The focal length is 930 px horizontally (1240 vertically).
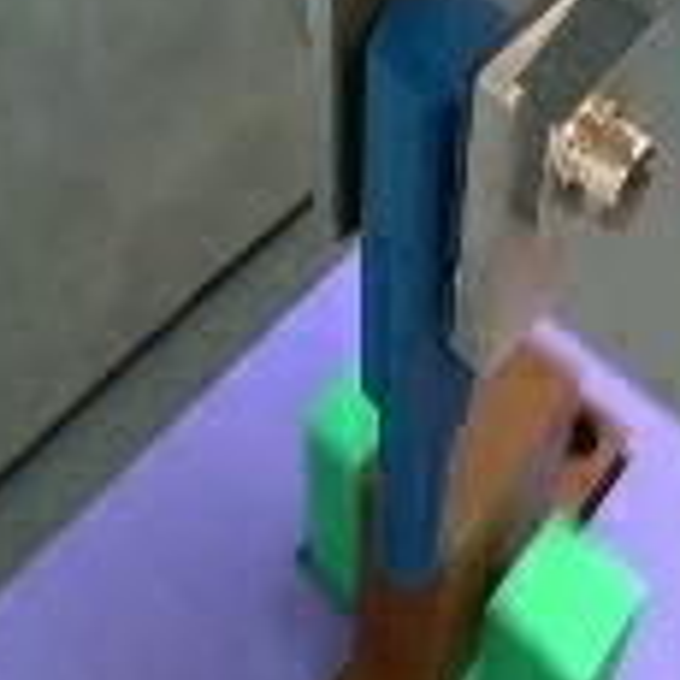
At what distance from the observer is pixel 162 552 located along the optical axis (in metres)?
0.313

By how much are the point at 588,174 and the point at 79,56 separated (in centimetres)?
34.9

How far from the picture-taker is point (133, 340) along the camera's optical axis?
428mm

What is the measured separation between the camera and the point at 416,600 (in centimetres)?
23.6

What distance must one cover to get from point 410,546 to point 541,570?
6.5 cm

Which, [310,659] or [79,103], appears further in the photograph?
[79,103]

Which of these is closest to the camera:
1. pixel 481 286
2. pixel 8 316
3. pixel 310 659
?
pixel 481 286

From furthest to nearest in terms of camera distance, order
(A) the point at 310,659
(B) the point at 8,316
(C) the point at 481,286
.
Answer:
(B) the point at 8,316
(A) the point at 310,659
(C) the point at 481,286

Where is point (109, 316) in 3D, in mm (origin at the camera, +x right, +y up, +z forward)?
(-103, 7, 422)

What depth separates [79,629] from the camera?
0.296m

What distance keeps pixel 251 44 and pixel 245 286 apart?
0.092m

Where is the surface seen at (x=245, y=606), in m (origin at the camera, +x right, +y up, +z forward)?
(-0.031, -0.066, 0.302)

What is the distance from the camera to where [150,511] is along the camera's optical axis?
32.2 centimetres

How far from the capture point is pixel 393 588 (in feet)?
0.792

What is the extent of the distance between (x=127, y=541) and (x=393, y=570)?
14.1 centimetres

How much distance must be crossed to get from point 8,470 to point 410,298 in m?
0.296

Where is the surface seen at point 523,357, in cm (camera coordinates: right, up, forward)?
(5.1, -0.4, 25.4)

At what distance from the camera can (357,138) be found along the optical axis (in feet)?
0.488

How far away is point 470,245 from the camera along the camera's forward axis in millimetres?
130

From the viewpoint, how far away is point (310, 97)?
492mm

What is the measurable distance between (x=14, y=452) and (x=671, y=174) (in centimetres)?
35.9

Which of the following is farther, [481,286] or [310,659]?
[310,659]
